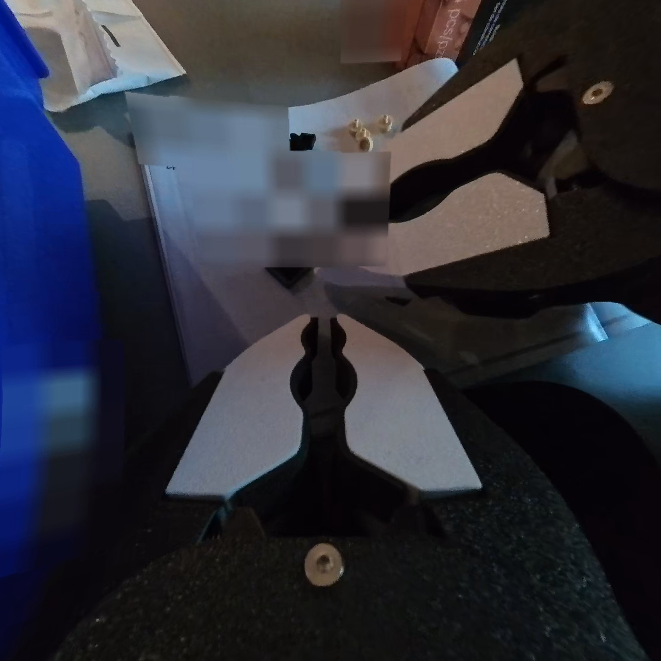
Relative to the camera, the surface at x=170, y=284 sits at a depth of 14.8cm.
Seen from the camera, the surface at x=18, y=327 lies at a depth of 8.1cm.
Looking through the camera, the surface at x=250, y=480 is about 6.4cm away.
